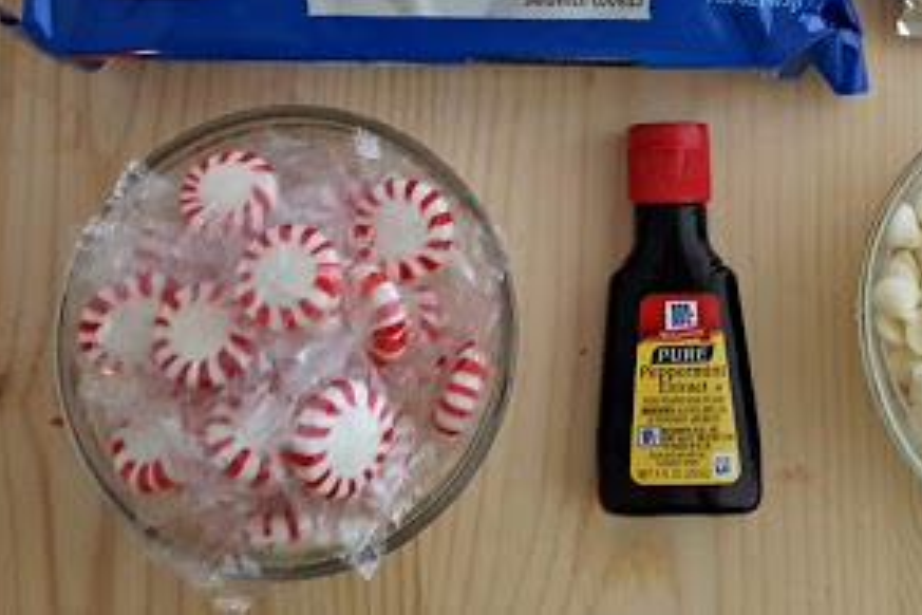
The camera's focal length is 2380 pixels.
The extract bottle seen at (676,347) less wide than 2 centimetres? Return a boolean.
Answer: false
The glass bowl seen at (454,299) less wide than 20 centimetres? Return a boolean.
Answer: true
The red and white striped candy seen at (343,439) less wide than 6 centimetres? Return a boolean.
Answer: true
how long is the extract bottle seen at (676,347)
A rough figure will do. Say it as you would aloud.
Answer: nine centimetres
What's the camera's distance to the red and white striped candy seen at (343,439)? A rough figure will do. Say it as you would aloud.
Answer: fifty-one centimetres
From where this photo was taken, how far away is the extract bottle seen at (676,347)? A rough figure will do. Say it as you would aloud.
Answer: fifty-five centimetres
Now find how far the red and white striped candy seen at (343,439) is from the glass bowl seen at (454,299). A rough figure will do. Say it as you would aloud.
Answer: four centimetres
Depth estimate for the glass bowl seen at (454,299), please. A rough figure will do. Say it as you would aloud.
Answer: fifty-four centimetres
